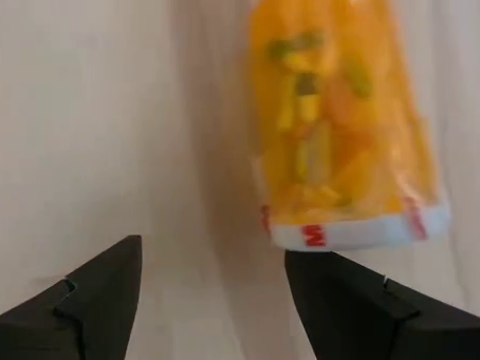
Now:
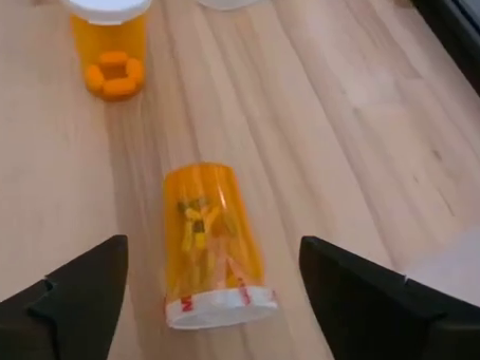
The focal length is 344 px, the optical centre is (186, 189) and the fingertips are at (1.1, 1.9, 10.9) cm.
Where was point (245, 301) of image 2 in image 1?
[417, 235]
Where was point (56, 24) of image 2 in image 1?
out of view
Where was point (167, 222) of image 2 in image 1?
[256, 74]
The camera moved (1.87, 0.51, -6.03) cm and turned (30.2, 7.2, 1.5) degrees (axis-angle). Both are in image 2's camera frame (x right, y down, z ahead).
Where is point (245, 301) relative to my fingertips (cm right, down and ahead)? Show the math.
Match in image 1: (417, 235)
Lens distortion: small
Corrected for the turn = (417, 235) rotated by (-30.2, -7.2, -1.5) degrees = (407, 434)
Parallax in x = 407 − 245 = 162 px
Pixels from centre = 407 − 186 = 221 px
Depth = (focal length × move right − pixels from centre × move ahead) / parallax = (344 × 1.87 − 221 × (-6.03)) / 162 = (643.28 − (-1332.63)) / 162 = 1975.91 / 162 = 12.2 cm
Right of the camera = (x − centre x) × depth / focal length = (245 − 186) × 12.2 / 344 = 2.1 cm
Down from the camera = (y − centre y) × depth / focal length = (301 − 189) × 12.2 / 344 = 4.0 cm
Offset = (right, down, depth) − fingertips = (2.1, 4.0, 12.2) − (1.1, 1.9, 10.9) = (1.0, 2.1, 1.3) cm
Would closing now pinch that exact spot? no
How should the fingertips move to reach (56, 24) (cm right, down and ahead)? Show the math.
Match in image 1: out of view, so can't triangulate
Depth ≈ 24.0 cm
Right of the camera = (x − centre x) × depth / focal length = (56 − 186) × 24.0 / 344 = -9.1 cm
Down from the camera = (y − centre y) × depth / focal length = (24 − 189) × 24.0 / 344 = -11.5 cm
Offset = (right, down, depth) − fingertips = (-9.1, -11.5, 24.0) − (1.1, 1.9, 10.9) = (-10.2, -13.4, 13.1) cm
Would closing now pinch that exact spot? no
